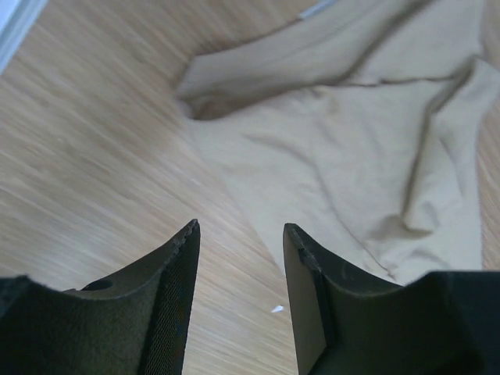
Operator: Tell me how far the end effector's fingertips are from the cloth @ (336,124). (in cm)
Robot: 14.0 cm.
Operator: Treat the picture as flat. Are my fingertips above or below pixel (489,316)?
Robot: Above.
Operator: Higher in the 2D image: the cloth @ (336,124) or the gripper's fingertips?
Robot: The cloth @ (336,124).
